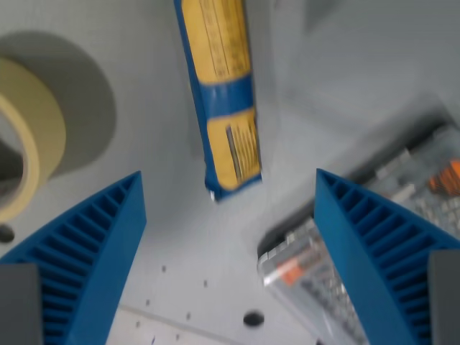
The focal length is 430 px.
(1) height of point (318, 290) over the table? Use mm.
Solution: 18 millimeters
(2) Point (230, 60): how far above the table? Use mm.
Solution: 29 millimeters
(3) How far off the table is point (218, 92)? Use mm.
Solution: 29 millimeters
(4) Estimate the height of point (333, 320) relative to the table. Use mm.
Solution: 17 millimeters
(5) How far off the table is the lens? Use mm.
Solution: 286 millimeters
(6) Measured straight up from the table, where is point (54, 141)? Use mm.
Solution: 21 millimeters
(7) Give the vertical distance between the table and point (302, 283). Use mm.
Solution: 19 millimeters
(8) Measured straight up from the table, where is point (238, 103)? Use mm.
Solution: 28 millimeters
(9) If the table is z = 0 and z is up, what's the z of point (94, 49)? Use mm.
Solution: 0 millimeters
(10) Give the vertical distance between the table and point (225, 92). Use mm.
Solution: 29 millimeters
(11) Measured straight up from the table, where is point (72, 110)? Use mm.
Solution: 0 millimeters
